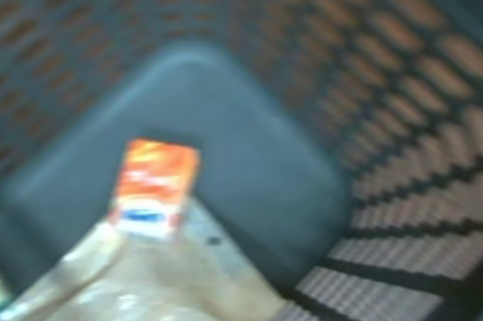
1. 4 cm of clearance, enough for the orange carton at (159,167)? Format: JSON
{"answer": false}
2. Which one is closer up, the grey basket at (393,75) or the orange carton at (159,167)? Format: JSON
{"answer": "grey basket"}
